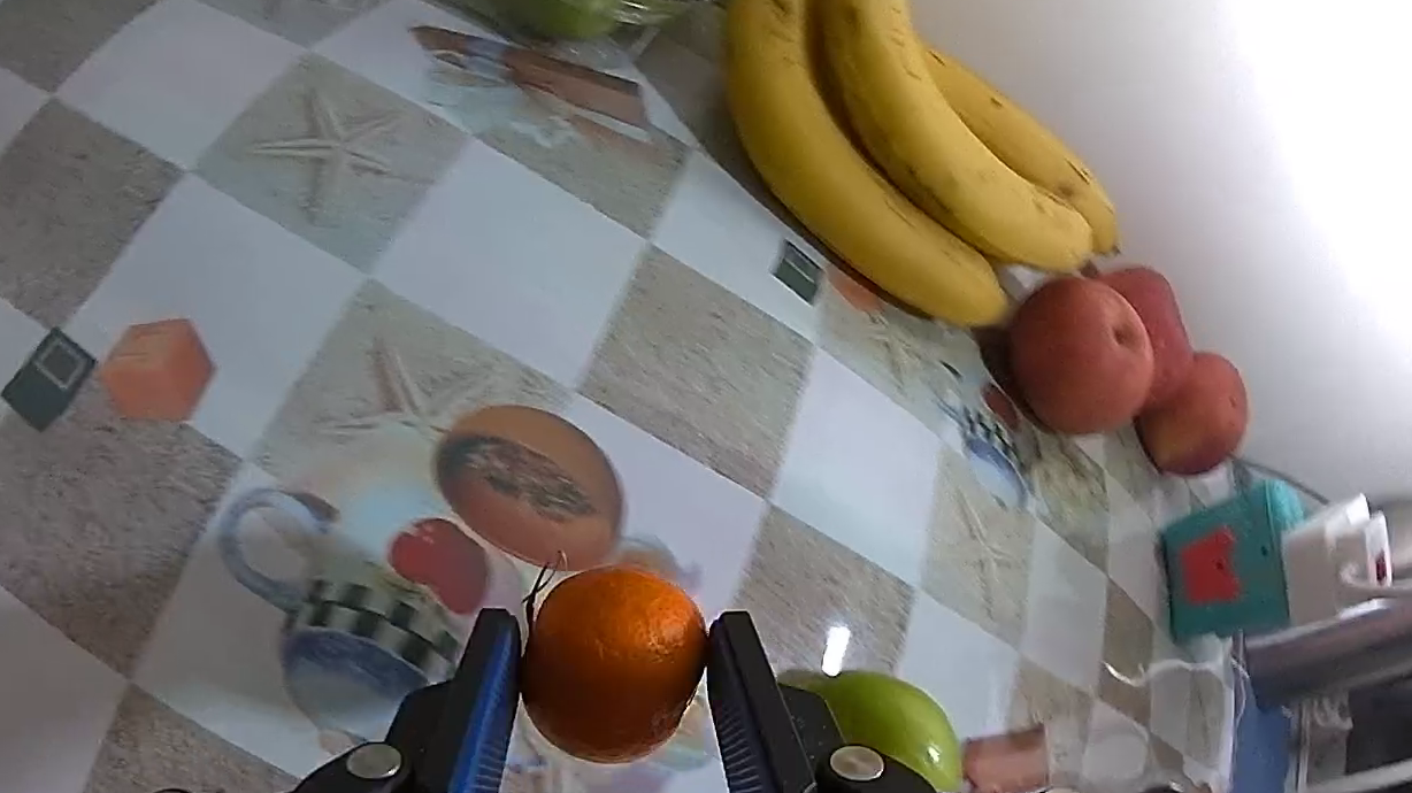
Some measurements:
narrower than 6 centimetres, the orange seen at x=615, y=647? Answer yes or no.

yes

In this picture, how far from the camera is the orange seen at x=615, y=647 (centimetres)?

11.1

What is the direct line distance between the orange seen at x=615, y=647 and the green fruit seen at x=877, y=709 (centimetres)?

10.1

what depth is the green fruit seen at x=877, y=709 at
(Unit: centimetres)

17.1

